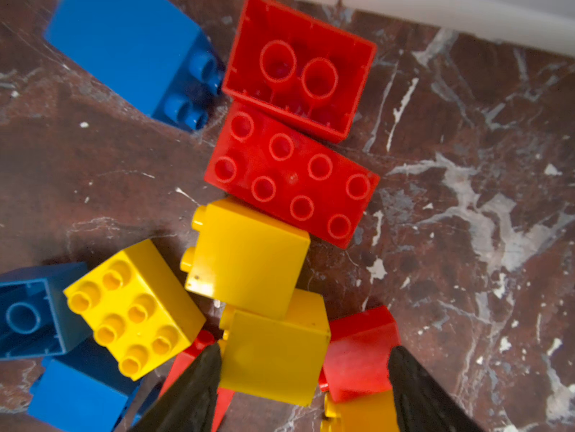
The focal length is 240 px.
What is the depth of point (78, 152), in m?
0.111
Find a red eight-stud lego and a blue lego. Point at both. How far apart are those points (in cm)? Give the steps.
Red eight-stud lego: at (294, 175), depth ≈ 9.5 cm
Blue lego: at (134, 56), depth ≈ 7.7 cm
Gap across the image ≈ 6.0 cm
Depth gap = 9.5 - 7.7 = 1.8 cm
Straight-line distance = √(gap across the image² + depth gap²) = √(6.0² + 1.8²) = 6.3 cm
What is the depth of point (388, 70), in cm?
10.9
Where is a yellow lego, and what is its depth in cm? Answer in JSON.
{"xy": [276, 359], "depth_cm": 9.5}
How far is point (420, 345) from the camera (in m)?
0.131
